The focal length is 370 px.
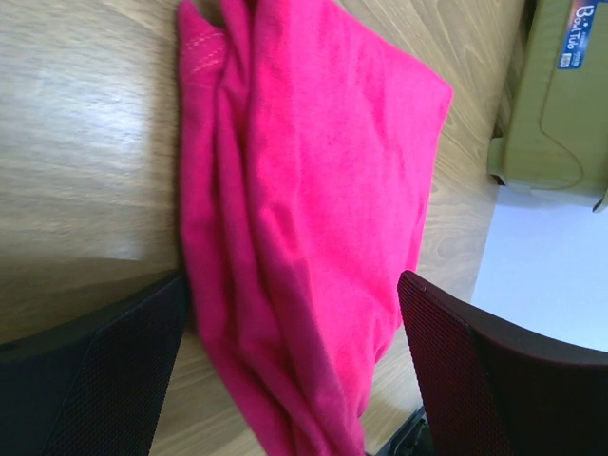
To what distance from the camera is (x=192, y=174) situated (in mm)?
136

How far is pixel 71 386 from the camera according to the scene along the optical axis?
0.076m

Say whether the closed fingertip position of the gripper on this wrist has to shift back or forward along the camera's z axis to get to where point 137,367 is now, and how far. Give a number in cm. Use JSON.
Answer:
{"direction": "back", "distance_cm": 4.6}

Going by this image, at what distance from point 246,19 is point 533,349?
0.429 feet

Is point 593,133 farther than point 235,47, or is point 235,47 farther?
point 593,133

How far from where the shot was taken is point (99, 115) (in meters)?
0.111

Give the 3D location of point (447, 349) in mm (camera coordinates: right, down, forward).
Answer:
(37, 30, 96)

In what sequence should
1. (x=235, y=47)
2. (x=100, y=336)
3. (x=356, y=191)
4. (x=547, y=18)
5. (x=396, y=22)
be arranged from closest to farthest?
(x=100, y=336)
(x=235, y=47)
(x=356, y=191)
(x=396, y=22)
(x=547, y=18)

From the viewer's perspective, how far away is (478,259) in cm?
73.5

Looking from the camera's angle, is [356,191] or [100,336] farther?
[356,191]

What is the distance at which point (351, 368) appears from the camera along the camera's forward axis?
199 mm

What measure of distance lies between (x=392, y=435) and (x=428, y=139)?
1.333ft

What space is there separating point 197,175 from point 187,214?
0.050ft

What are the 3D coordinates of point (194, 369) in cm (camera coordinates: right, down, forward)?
(-5.1, 6.2, 16.8)

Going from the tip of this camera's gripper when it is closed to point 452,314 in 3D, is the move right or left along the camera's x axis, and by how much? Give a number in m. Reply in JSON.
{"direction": "right", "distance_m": 0.043}

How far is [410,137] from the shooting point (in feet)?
0.843

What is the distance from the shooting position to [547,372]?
56 mm

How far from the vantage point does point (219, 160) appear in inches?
5.38

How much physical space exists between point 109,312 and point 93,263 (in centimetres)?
2.9

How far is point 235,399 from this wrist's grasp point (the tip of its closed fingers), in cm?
6.0

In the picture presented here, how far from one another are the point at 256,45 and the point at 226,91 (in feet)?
0.062

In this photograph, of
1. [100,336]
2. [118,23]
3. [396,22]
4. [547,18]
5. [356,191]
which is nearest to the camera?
[100,336]

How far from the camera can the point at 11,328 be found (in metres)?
0.105

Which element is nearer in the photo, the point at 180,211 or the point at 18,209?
the point at 18,209

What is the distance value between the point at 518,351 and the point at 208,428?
166mm

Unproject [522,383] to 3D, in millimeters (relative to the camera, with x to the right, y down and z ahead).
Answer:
(37, 26, 63)

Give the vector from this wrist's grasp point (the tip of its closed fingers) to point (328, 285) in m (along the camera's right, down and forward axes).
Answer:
(0.017, 0.010, 0.040)
